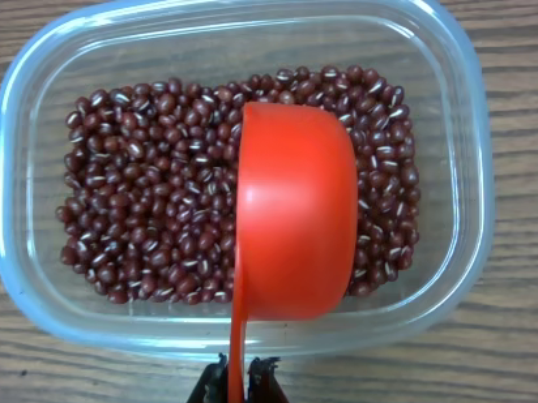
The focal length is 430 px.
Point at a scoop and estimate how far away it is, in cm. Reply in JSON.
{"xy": [297, 174], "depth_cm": 9.0}
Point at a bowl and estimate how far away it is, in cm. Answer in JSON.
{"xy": [209, 41], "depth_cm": 21.3}
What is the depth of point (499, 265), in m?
0.186
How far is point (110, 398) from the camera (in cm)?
20.3
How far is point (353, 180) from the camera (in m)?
0.096
